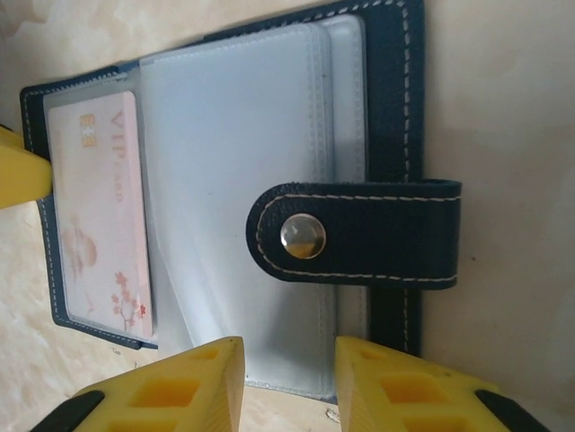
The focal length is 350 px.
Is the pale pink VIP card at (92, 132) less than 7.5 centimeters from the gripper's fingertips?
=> no
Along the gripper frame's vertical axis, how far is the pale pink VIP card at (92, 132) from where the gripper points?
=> up 4.5 centimeters
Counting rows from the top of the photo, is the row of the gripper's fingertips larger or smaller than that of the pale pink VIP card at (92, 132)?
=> larger
